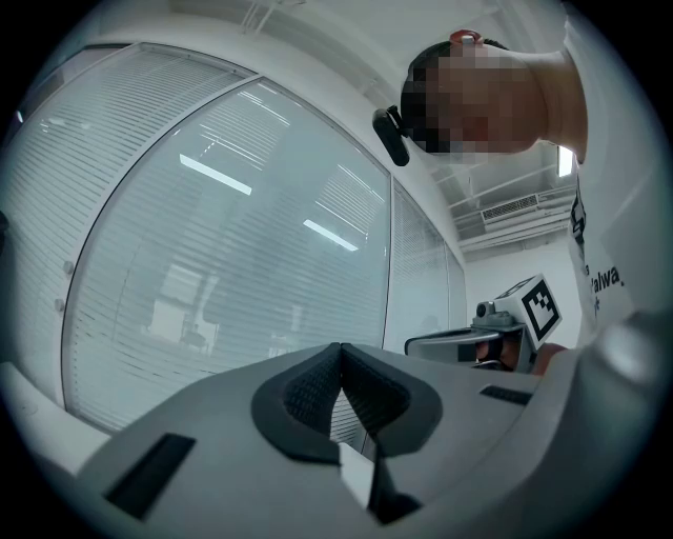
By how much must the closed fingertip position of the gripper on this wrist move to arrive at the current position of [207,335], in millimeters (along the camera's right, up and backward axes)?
(-319, -111, -191)

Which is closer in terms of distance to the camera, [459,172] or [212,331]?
[212,331]

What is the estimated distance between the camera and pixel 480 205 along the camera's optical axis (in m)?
1.911

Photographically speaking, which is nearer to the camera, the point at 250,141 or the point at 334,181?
the point at 250,141

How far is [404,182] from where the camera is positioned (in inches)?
44.83

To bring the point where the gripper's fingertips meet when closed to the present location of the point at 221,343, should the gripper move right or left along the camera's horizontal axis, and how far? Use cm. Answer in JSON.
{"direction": "left", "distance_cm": 29.3}

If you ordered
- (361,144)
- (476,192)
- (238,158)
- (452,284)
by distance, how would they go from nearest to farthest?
(238,158), (361,144), (452,284), (476,192)

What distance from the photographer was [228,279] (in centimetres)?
35.8

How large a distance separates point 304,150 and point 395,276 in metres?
0.743

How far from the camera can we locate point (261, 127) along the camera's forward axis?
465 millimetres

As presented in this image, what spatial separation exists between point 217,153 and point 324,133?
0.561 m

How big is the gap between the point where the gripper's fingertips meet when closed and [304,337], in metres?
0.401

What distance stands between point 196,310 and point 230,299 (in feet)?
0.292

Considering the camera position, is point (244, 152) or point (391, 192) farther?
point (391, 192)

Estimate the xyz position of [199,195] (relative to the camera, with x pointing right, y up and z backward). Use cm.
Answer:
(-37.2, 19.3, -32.7)

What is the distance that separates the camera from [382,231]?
808 millimetres

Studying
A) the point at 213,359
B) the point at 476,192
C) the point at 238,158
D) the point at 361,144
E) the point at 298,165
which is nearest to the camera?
the point at 213,359

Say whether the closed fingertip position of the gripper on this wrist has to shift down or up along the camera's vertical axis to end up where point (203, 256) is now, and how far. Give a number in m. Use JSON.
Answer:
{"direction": "up", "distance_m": 0.080}

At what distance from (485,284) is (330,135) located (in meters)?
2.770

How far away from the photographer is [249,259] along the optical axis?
0.399 m

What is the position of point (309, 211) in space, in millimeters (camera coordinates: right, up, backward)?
(-100, 202, -551)

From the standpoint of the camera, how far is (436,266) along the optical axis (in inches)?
49.54

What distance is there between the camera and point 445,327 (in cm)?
120.3

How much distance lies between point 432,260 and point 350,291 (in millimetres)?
973

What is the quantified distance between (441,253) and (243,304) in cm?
164.8

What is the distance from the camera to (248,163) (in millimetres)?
426

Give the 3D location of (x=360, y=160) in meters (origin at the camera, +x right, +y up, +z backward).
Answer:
(0.132, 0.622, -0.823)
